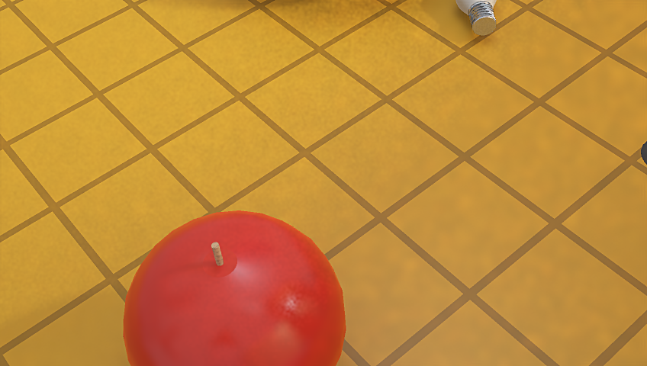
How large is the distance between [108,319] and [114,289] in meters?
0.016

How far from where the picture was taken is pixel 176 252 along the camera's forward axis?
27.2 cm

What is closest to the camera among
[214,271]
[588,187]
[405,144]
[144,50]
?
[214,271]

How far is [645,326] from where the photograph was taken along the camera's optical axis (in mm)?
324

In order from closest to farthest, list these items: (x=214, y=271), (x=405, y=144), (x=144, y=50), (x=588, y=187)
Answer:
(x=214, y=271)
(x=588, y=187)
(x=405, y=144)
(x=144, y=50)

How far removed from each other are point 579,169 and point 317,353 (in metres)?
0.182

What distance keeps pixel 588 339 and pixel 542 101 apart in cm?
14.1

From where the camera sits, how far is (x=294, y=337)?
0.260 metres

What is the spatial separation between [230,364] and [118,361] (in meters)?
0.094

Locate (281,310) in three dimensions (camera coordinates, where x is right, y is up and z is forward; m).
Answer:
(-0.014, -0.042, 0.259)

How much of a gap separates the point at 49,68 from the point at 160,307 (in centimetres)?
24.3

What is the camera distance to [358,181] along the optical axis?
384 millimetres

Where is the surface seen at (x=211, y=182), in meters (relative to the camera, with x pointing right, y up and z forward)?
(-0.056, 0.000, 0.389)

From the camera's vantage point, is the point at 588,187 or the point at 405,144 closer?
the point at 588,187

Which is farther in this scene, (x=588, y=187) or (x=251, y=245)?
(x=588, y=187)

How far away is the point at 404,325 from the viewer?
33.1 cm

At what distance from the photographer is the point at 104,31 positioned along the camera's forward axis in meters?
0.472

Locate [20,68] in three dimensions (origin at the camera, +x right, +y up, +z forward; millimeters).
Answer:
(-176, 67, 455)

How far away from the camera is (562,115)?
0.404 metres

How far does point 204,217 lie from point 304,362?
0.217ft

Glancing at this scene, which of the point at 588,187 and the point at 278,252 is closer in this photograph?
the point at 278,252

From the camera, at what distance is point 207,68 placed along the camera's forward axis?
17.51 inches

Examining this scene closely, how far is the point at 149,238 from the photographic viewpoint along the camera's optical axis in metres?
0.369
